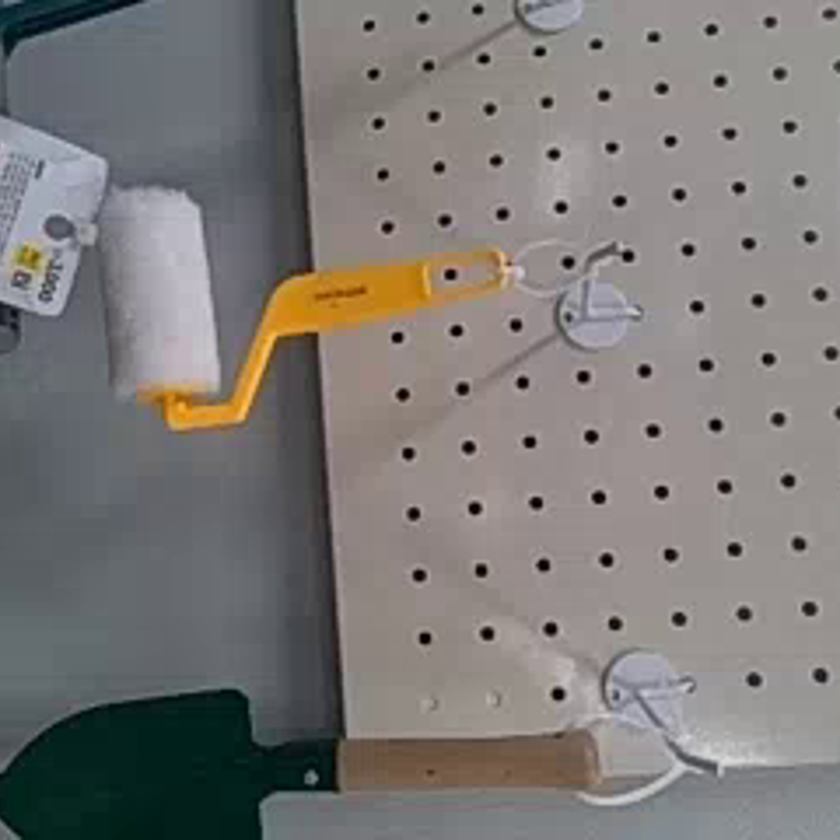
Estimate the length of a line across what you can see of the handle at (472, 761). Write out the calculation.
Actual span ≈ 8.9 cm
Endpoints: (341, 761), (596, 761)
Span in pixels = 596 - 341 = 255 px
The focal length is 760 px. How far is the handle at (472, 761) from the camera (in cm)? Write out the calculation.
Distance from the camera = focal length · actual span / span in pixels = 760 · 8.9 / 255 = 26.5 cm
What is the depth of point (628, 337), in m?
0.365
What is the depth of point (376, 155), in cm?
39.3
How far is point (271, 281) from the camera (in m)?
0.420
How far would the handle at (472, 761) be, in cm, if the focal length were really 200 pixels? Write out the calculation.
Distance from the camera = focal length · actual span / span in pixels = 200 · 8.9 / 255 = 7.0 cm
